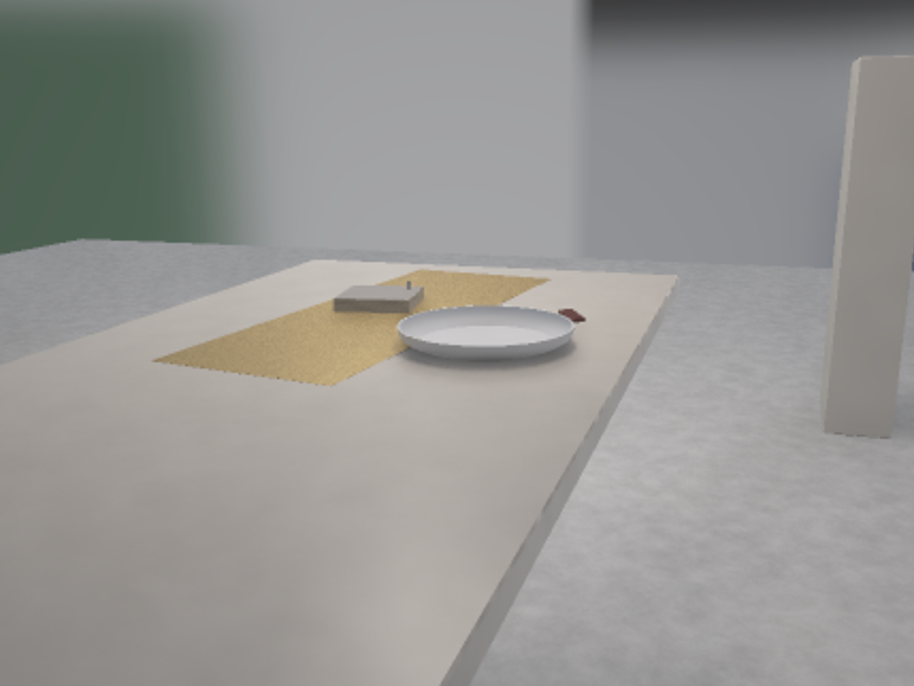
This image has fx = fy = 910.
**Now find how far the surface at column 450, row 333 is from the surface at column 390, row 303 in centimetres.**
16.0 centimetres.

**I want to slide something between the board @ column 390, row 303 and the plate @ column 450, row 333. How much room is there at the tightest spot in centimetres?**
9.6 centimetres.

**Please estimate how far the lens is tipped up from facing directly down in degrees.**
76 degrees.

